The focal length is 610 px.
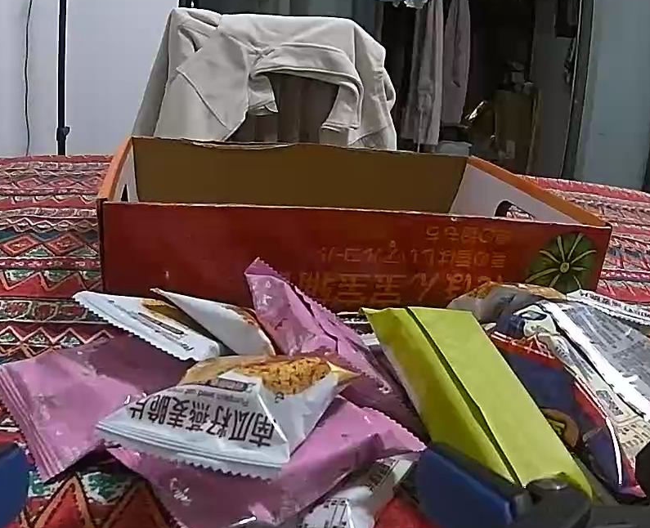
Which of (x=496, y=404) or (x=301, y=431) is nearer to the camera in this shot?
(x=301, y=431)

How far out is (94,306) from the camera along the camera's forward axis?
24.4 centimetres

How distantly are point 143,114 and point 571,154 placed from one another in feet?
6.600

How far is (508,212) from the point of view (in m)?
0.509

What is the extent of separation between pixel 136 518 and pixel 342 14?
217.1 centimetres

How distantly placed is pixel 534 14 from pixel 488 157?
1075 millimetres

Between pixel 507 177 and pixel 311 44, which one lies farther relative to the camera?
pixel 311 44

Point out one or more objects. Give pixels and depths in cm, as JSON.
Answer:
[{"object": "open orange cardboard box", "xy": [337, 252], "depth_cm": 34.2}, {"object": "white packet", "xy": [230, 416], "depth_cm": 17.0}, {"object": "jacket", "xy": [212, 84], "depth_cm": 124.7}, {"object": "green packet", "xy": [468, 391], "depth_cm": 22.6}]

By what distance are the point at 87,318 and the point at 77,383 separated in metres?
0.103

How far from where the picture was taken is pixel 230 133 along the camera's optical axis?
50.18 inches

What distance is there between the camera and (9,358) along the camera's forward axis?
271mm

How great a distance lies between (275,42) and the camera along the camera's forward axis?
1.274 metres

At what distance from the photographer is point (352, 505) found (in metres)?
0.193

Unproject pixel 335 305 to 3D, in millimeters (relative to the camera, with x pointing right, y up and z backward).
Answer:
(6, -24, -357)

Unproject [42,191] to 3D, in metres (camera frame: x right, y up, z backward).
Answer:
(-0.283, 0.077, -0.571)

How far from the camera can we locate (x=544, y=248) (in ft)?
1.222

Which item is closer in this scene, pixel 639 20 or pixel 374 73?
pixel 374 73

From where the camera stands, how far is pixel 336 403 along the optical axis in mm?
216
